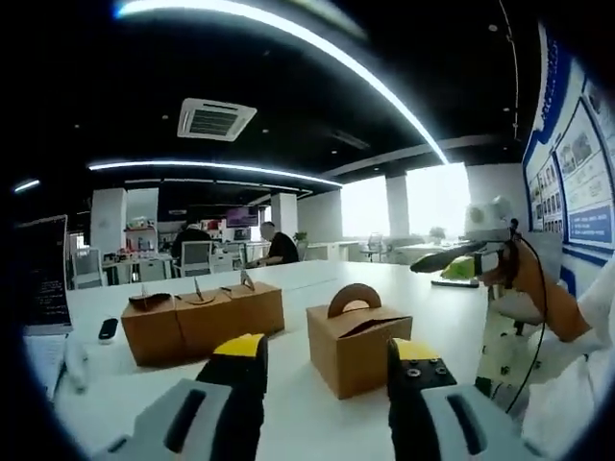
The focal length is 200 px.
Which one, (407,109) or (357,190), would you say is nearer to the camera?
(407,109)

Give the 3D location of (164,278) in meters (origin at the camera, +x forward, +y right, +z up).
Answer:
(2.356, -2.383, -0.460)

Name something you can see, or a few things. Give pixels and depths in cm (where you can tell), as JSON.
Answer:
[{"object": "mouse", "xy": [108, 329]}, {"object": "single brown paper box", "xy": [354, 348], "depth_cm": 18.0}, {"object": "white table", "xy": [288, 413], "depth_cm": 15.5}]

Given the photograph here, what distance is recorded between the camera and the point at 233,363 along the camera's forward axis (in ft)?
0.249

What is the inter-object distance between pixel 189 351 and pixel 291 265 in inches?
40.58

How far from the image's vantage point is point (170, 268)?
252.2cm

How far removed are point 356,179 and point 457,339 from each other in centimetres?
545.0

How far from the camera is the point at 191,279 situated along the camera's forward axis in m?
0.854

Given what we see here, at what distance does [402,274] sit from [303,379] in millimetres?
732

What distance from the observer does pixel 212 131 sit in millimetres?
2143

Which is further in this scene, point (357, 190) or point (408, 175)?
point (357, 190)

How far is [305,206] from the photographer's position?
6.179m

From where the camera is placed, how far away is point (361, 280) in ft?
2.521

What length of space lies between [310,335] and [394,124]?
12.292 feet

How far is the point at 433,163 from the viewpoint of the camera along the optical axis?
3985mm

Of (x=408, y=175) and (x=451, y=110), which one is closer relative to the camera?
(x=451, y=110)

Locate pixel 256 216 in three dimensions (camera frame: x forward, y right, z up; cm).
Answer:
(334.6, -114.5, 53.7)

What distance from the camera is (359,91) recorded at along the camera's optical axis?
209.3 cm
